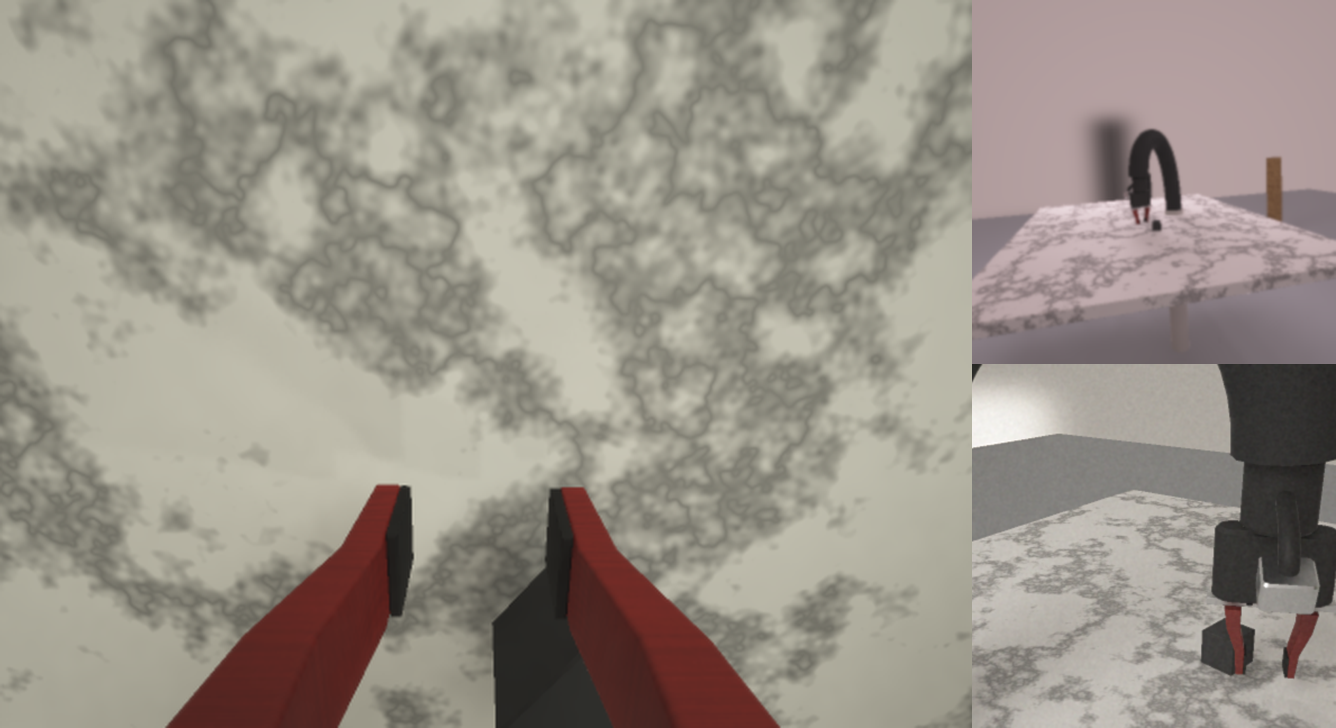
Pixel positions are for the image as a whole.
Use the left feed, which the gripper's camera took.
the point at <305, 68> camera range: 10.3 centimetres
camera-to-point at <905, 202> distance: 11.3 centimetres
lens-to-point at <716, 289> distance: 11.9 centimetres
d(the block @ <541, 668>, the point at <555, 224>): 10.8 centimetres
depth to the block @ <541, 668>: 11.7 centimetres
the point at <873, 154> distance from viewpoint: 11.0 centimetres
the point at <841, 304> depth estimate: 12.1 centimetres
